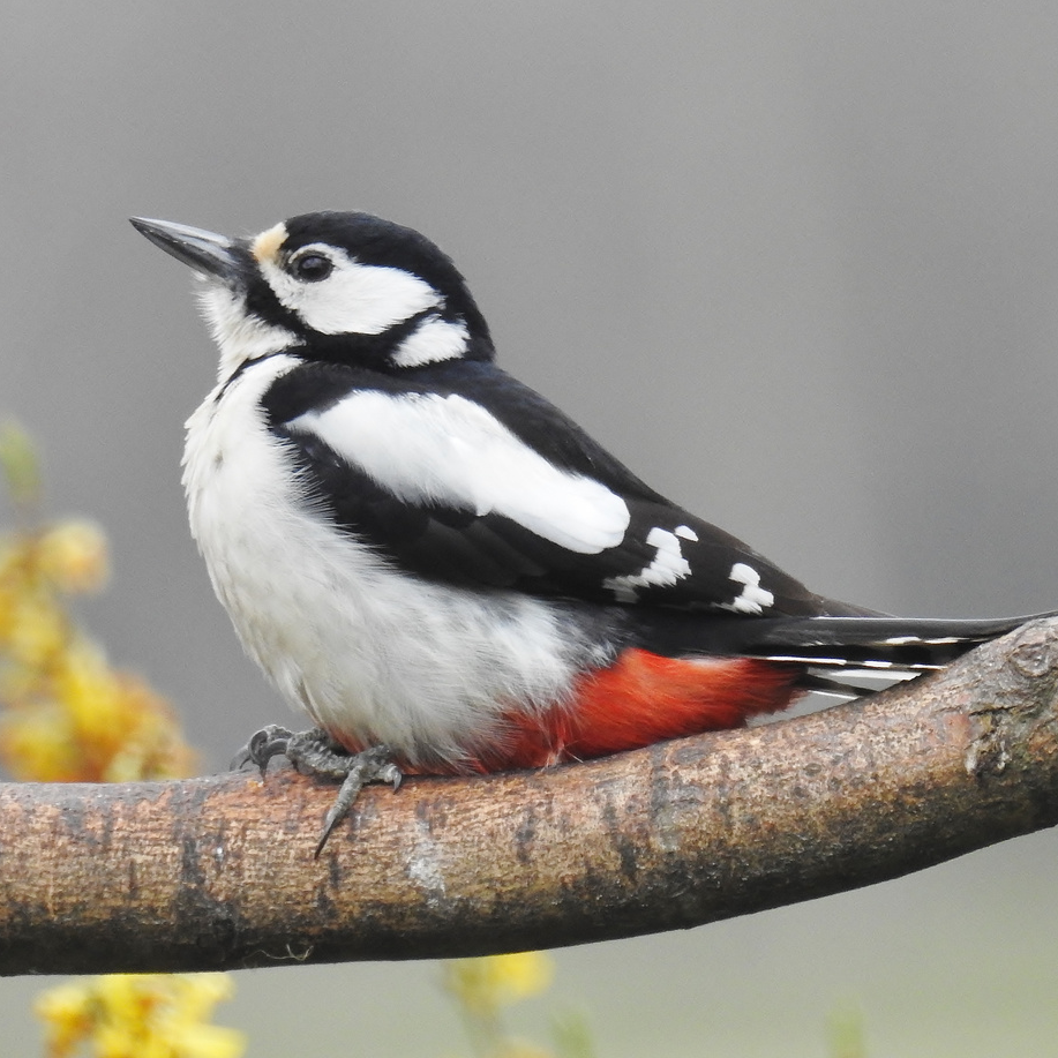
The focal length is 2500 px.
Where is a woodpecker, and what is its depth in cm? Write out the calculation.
Pixel: (470, 535)
Edge pixels: (137, 224), (855, 695)
Size in pixels = √((855 − 137)² + (695 − 224)²) = 859 px
Real size ≈ 17.2 cm
Distance = focal length × real size / size in pixels = 2500 × 17.2 / 859 = 50.1 cm
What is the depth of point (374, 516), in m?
0.502
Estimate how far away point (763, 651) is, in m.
0.480
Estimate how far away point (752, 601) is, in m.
0.487
